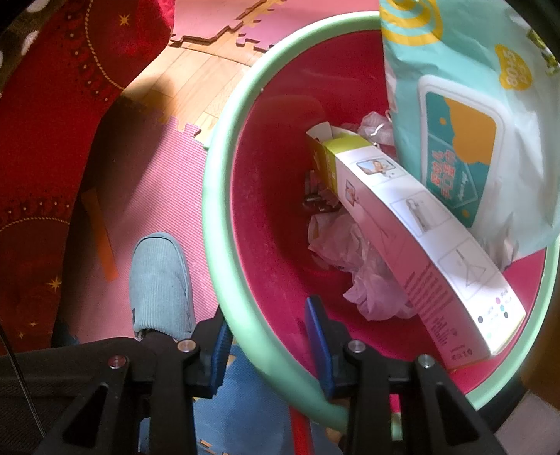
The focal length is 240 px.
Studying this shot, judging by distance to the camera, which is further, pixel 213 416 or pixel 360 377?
pixel 213 416

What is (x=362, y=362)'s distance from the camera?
6.7 cm

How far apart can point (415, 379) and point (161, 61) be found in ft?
1.75

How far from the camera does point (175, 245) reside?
10.74 inches

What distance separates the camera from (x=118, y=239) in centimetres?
31.1

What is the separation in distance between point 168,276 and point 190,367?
0.690 feet

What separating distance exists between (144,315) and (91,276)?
0.606ft

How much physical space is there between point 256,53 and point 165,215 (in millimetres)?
307

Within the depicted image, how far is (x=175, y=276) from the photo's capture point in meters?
0.26

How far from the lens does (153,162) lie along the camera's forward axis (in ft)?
1.03

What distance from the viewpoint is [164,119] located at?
32.0 cm

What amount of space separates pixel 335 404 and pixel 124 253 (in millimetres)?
352

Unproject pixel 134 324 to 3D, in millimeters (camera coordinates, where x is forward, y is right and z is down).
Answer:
(241, -182, 120)

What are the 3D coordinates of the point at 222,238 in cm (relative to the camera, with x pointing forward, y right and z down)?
(10.0, -2.5, 0.5)

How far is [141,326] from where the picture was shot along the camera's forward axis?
23.4 cm

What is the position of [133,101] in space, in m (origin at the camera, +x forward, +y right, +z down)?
(0.328, -0.261, -0.232)

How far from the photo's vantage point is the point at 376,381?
0.190 feet

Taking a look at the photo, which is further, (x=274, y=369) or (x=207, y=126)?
(x=207, y=126)

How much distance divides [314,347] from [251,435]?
38.5cm

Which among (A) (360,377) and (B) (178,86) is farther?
(B) (178,86)

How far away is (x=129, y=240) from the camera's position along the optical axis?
30.9 centimetres
